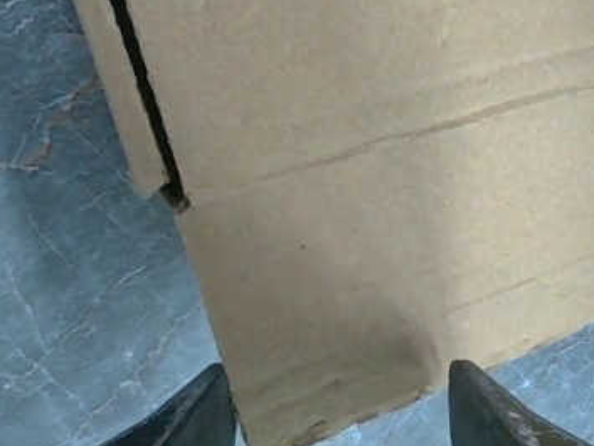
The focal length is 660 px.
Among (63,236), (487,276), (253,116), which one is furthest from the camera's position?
(63,236)

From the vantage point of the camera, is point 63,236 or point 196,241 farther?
point 63,236

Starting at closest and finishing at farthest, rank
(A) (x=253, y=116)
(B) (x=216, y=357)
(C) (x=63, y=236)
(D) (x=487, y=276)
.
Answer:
(A) (x=253, y=116)
(D) (x=487, y=276)
(C) (x=63, y=236)
(B) (x=216, y=357)

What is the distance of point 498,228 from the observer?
14.5 cm

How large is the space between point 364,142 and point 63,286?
0.323 ft

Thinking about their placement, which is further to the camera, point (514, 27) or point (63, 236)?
point (63, 236)

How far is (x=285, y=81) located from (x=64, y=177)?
8.0 cm

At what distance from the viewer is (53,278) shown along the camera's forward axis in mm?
182

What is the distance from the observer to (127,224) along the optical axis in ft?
0.614

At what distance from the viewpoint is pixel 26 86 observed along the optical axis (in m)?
0.173

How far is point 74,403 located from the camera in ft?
0.622

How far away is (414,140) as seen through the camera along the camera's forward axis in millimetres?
136

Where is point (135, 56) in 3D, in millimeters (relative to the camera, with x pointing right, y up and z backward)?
(-29, 29, -123)

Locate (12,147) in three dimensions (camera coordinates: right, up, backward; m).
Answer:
(-0.072, 0.019, -0.174)

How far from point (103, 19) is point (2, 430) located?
0.122 m

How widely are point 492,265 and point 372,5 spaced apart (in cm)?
6.1

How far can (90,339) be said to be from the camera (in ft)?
0.617

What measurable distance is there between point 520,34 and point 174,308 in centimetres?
12.0

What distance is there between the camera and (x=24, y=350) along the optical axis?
182mm

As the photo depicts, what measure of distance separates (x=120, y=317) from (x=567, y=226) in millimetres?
124

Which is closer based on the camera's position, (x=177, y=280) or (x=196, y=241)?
(x=196, y=241)

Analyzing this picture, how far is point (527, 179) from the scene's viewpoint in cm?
14.5

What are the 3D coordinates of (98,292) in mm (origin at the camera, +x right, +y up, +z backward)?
(-55, -20, -187)
